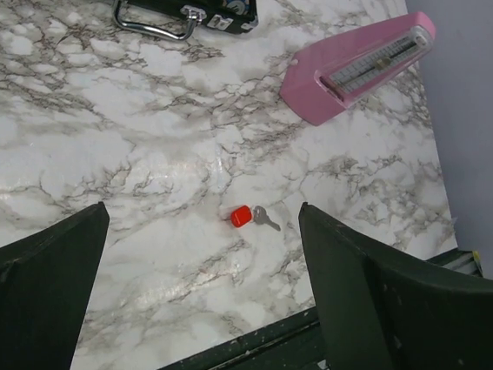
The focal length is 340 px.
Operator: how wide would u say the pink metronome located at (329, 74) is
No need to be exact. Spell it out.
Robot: four inches
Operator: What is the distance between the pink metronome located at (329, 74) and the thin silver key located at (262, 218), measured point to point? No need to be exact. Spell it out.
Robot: nine inches
